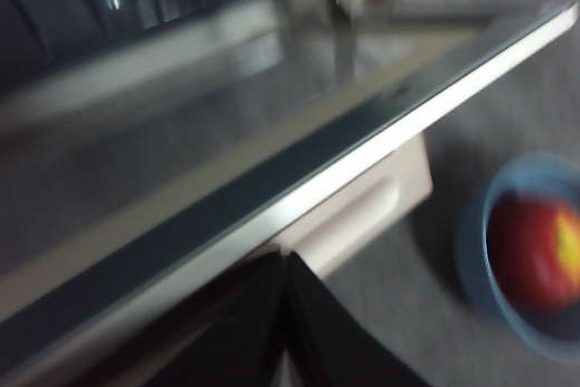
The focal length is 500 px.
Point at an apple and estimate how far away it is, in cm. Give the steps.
Location: (542, 248)
Edge pixels: (531, 313), (548, 197)
Size in the image = sqrt((548 - 531)**2 + (313 - 197)**2) = 117 px
Physical size ~ 7.5 cm
Depth = focal length * physical size / size in the image = 500 * 7.5 / 117 = 32.1 cm
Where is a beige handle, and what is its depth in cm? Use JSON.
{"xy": [364, 210], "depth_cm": 15.0}
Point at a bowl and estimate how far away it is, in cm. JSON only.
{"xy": [476, 267], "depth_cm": 31.6}
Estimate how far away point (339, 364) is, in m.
0.073
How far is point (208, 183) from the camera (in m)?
0.129
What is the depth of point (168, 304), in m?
0.103
